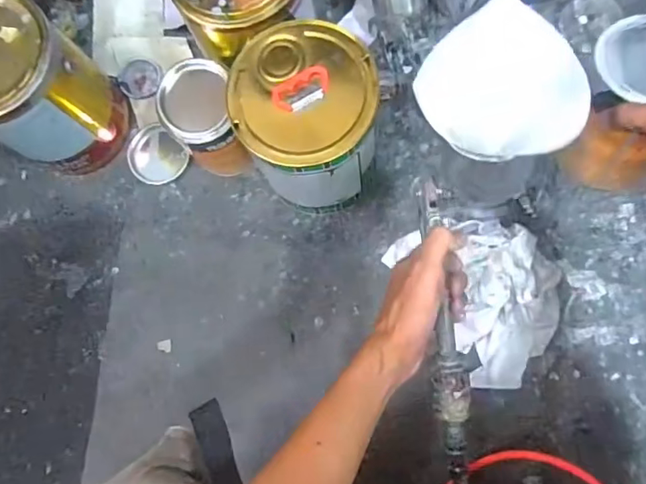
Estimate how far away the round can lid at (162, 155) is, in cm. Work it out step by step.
Edges: (132, 137), (178, 179)
True size ≈ 9.3 cm
Size in the image = √((178 - 132)² + (179 - 137)²) = 62 px
Focal length ≈ 530 px
Depth = focal length × true size / size in the image = 530 × 9.3 / 62 = 79.5 cm
